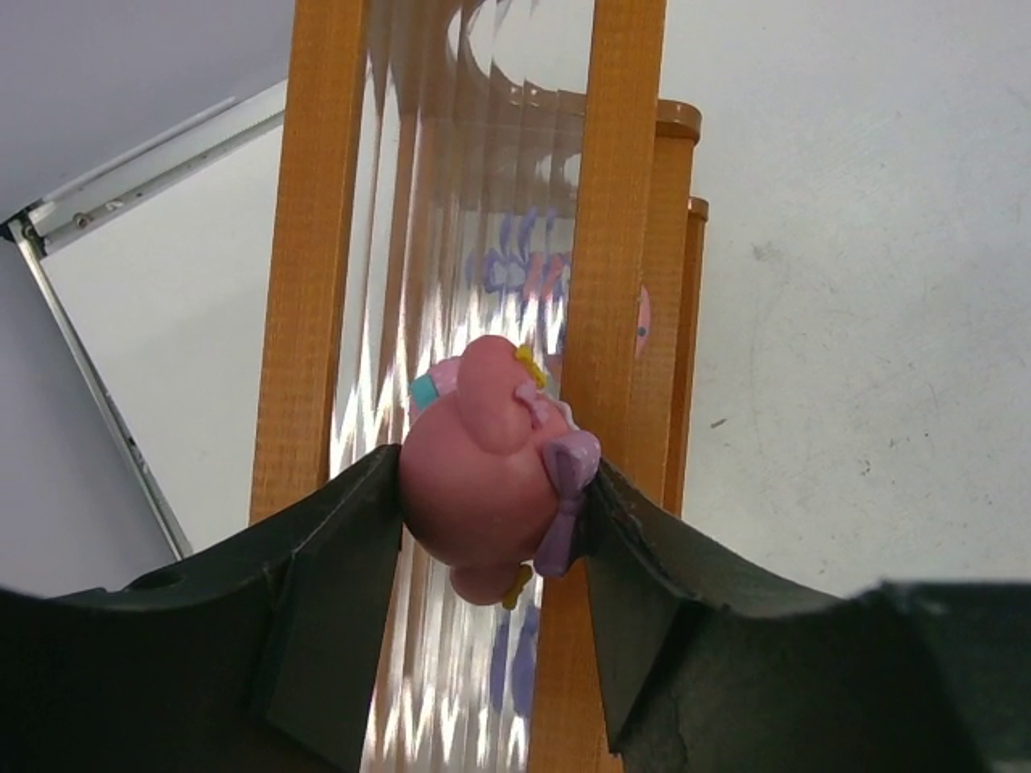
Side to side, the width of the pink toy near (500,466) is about 4.2 centimeters.
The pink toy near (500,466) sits 12.8 centimeters from the camera.
